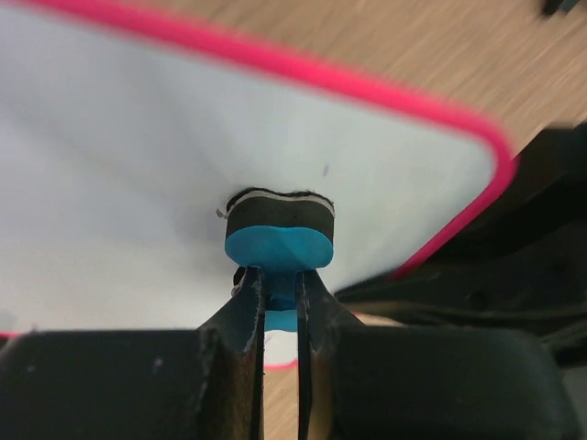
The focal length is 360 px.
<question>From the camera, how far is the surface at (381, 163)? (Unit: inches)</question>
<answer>4.4 in.</answer>
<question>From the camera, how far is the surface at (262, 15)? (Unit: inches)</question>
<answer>11.6 in.</answer>
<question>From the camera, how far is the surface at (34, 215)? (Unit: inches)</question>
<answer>5.2 in.</answer>
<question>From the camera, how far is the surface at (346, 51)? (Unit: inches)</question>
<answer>12.2 in.</answer>
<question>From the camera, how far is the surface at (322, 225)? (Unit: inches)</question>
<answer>4.6 in.</answer>
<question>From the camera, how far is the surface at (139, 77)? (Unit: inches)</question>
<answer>3.5 in.</answer>
